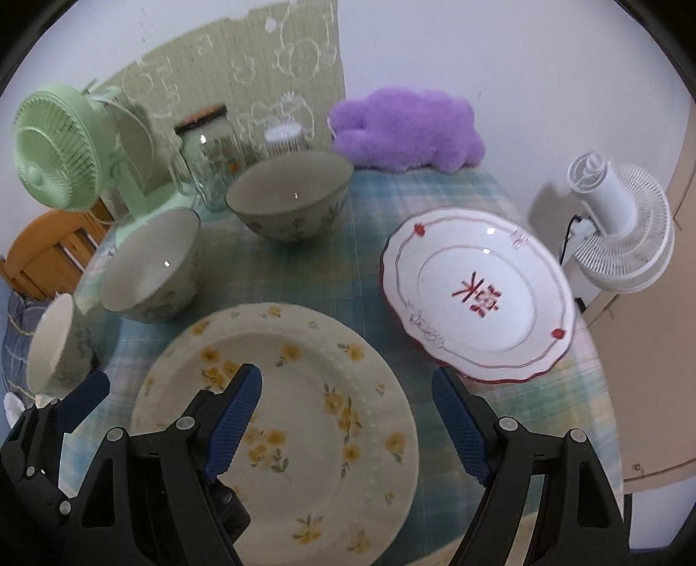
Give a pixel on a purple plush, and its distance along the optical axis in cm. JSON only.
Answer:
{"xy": [404, 130], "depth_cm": 30.0}

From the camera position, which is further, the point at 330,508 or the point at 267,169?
the point at 267,169

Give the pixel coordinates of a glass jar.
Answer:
[213, 147]

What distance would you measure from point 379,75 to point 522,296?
366 mm

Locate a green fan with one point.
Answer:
(57, 152)

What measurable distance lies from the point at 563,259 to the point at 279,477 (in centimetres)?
59.5

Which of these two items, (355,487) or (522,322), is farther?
(522,322)

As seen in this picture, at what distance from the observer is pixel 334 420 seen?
0.162m

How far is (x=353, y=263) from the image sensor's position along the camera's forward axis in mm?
255

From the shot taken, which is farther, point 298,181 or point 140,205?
point 140,205

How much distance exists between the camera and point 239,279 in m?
0.256

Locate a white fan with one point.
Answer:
(617,230)

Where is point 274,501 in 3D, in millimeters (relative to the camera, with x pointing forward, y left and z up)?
(136, 48, -135)

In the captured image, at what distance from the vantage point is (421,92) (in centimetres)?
28.9

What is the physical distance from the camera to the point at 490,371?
0.152 meters

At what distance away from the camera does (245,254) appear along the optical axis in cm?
27.7

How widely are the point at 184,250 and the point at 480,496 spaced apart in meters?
0.331

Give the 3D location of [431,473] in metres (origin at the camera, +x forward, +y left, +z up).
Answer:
(0.145, -0.057, -0.117)

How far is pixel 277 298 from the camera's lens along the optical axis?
238 mm

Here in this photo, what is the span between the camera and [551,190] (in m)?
0.461

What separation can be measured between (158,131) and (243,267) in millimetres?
349
